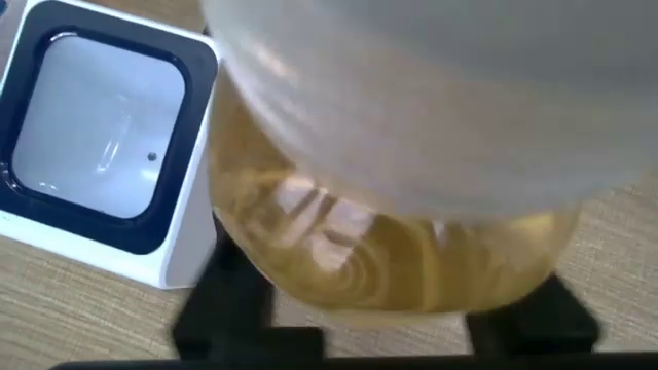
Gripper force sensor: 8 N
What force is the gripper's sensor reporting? 8 N
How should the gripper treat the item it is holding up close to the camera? Hold it gently and keep it steady
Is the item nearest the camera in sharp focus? No, it's blurry
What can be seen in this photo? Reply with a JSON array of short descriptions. ["white device with a black-framed window", "rounded item with a clear amber part and a whitish part", "black gripper fingers", "beige textured surface"]
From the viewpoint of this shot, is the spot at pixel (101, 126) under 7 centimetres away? no
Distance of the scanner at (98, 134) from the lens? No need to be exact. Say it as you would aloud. thirteen centimetres
